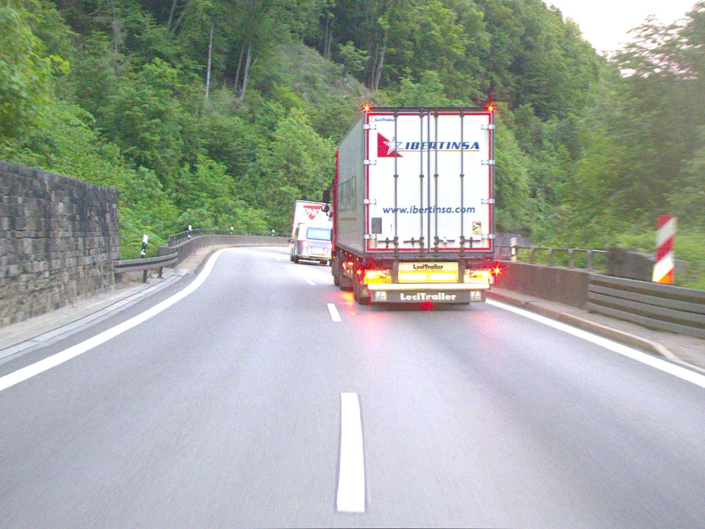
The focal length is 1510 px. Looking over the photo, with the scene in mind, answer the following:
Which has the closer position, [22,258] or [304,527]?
[304,527]

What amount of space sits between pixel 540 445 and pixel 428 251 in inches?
675

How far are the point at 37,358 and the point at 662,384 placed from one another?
7722 millimetres

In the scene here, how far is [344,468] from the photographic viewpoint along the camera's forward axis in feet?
33.2

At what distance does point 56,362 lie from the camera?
18.2m

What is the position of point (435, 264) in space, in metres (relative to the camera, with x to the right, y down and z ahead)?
(1.57, 0.00, 28.46)

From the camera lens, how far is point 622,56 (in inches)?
1674

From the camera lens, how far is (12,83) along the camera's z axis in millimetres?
30727

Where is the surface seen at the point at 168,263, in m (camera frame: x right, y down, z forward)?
(-5.31, -0.02, 43.66)

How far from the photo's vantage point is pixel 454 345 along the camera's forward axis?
20909 mm

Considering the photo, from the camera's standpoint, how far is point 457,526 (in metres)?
8.04

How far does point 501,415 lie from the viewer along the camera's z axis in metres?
13.1

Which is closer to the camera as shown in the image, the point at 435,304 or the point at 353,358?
the point at 353,358

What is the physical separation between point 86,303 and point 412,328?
8.02 metres

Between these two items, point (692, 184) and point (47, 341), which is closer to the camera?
point (47, 341)

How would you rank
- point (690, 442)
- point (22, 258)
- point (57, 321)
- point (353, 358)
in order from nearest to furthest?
point (690, 442), point (353, 358), point (22, 258), point (57, 321)

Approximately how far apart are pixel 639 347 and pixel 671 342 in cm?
73

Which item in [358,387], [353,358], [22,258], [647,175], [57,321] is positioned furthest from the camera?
[647,175]

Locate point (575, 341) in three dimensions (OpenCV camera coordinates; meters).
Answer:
(3.23, 1.11, 21.82)

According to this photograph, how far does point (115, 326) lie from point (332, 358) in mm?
6871

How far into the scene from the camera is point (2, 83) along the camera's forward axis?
3041 centimetres

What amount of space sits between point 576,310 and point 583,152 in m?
30.5

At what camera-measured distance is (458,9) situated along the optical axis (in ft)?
91.8
